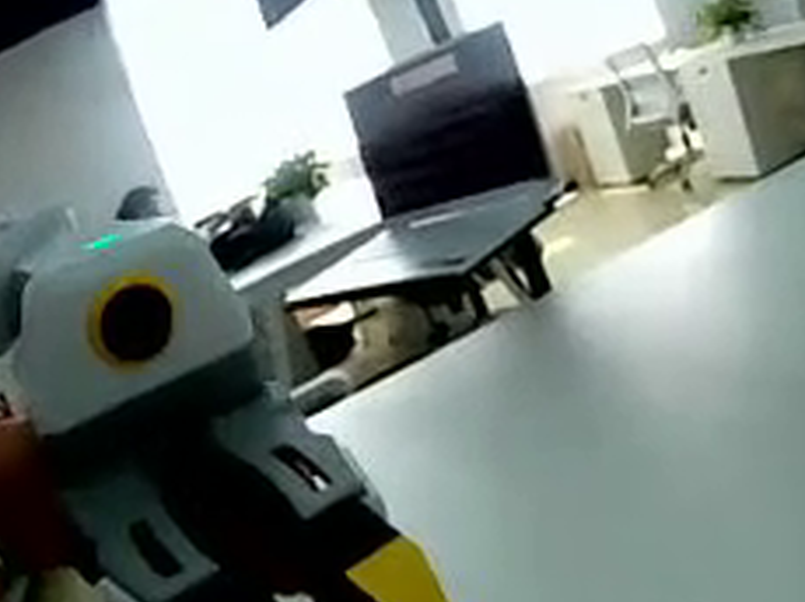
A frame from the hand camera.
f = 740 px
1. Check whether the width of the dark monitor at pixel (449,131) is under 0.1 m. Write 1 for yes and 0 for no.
0
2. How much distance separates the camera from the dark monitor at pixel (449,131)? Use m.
About 1.07 m.
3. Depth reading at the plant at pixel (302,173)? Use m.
About 3.30 m.
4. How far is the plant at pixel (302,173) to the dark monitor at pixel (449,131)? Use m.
About 2.36 m.
